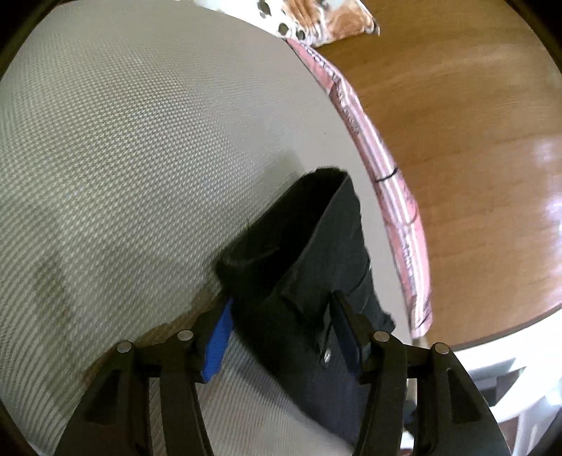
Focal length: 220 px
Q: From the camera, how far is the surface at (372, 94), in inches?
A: Approx. 20.5 inches.
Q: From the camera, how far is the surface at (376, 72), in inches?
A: Approx. 18.5 inches.
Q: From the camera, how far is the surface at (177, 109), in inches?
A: Approx. 4.4 inches.
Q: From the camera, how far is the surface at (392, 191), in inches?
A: Approx. 19.1 inches.
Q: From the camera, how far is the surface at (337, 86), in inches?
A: Approx. 15.9 inches.
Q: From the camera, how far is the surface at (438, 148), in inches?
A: Approx. 20.1 inches.
